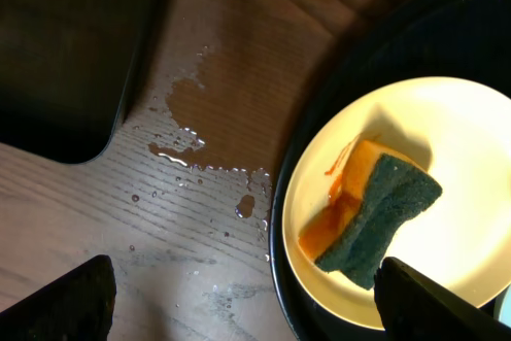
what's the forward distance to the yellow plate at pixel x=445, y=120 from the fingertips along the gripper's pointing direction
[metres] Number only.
0.142
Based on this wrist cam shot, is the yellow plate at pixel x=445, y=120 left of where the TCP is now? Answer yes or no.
No
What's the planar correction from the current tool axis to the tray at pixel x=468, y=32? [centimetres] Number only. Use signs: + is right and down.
(14.2, -5.0)
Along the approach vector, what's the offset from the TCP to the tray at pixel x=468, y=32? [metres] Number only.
0.154
